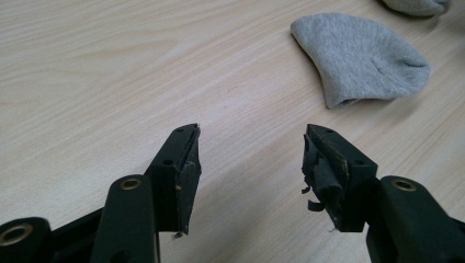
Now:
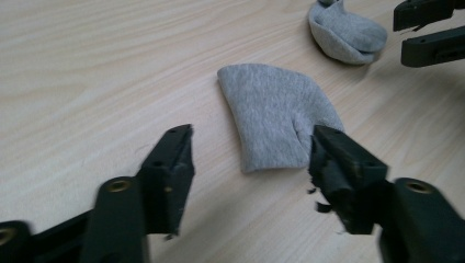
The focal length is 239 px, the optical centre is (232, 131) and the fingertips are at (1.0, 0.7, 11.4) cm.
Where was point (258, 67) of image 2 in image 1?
[332, 15]
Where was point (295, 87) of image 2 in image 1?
[369, 32]
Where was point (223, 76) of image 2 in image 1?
[297, 27]
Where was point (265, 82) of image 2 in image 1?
[341, 28]
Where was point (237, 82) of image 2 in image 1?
[313, 30]
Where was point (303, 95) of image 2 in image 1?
[377, 40]
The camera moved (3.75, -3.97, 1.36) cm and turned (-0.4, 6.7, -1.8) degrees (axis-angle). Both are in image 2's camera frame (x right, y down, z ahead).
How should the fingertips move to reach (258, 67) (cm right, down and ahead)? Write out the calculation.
Match in image 1: (332, 15)
Lens distortion: small
Corrected for the turn = (332, 15) rotated by (0.4, -6.7, 1.8) degrees = (304, 20)
Disparity in y = 20 − 67 = -47 px
Pixels from centre = 20 − 131 = -111 px
Depth = (focal length × move down − pixels from centre × move ahead) ÷ disparity = (239 × (-3.97) − (-111) × 1.36) ÷ (-47) = (-948.83 − (-150.96)) ÷ (-47) = -797.87 ÷ (-47) = 17.0 cm
Right of the camera = (x − centre x) × depth ÷ focal length = (258 − 232) × 17.0 ÷ 239 = 1.8 cm
Down from the camera = (y − centre y) × depth ÷ focal length = (67 − 131) × 17.0 ÷ 239 = -4.6 cm
Offset = (right, down, depth) − fingertips = (1.8, -4.6, 17.0) − (1.0, 0.7, 11.4) = (0.8, -5.3, 5.6) cm
Is that point where the fingertips would close? no
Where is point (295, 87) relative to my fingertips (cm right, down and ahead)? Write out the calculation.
Match in image 1: (369, 32)
Lens distortion: small
Corrected for the turn = (369, 32) rotated by (0.4, -6.7, 1.8) degrees = (337, 39)
Disparity in y = 39 − 87 = -48 px
Pixels from centre = 39 − 131 = -92 px
Depth = (focal length × move down − pixels from centre × move ahead) ÷ disparity = (239 × (-3.97) − (-92) × 1.36) ÷ (-48) = (-948.83 − (-125.12)) ÷ (-48) = -823.71 ÷ (-48) = 17.2 cm
Right of the camera = (x − centre x) × depth ÷ focal length = (295 − 232) × 17.2 ÷ 239 = 4.5 cm
Down from the camera = (y − centre y) × depth ÷ focal length = (87 − 131) × 17.2 ÷ 239 = -3.2 cm
Offset = (right, down, depth) − fingertips = (4.5, -3.2, 17.2) − (1.0, 0.7, 11.4) = (3.5, -3.9, 5.8) cm
Is that point where the fingertips would close? no
